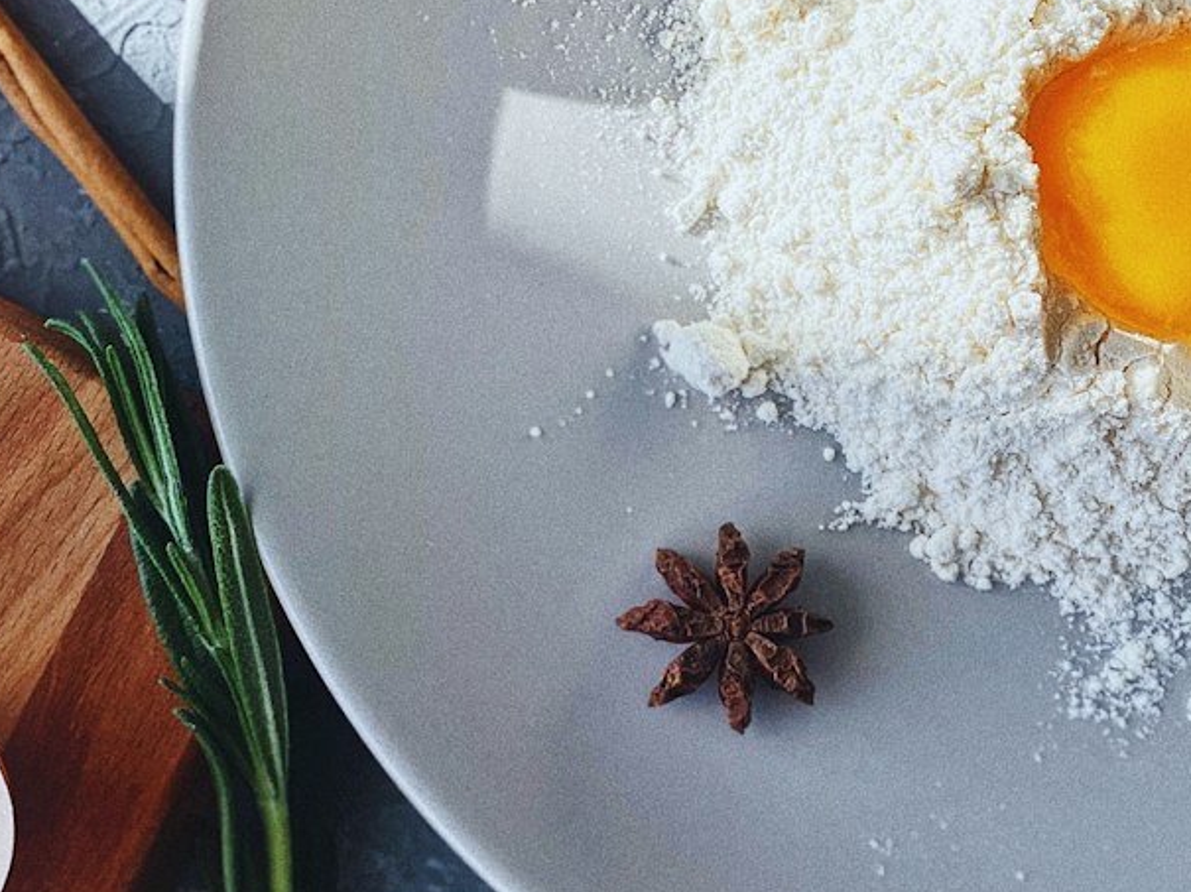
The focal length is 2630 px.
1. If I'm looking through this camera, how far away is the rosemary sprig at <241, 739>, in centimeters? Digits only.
35.1
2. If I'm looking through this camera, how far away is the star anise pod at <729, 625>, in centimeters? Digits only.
35.1
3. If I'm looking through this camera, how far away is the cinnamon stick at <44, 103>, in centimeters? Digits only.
37.0
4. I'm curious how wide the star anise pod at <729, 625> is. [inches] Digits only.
1.0
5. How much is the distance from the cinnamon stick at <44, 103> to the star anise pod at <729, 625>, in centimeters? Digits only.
12.1
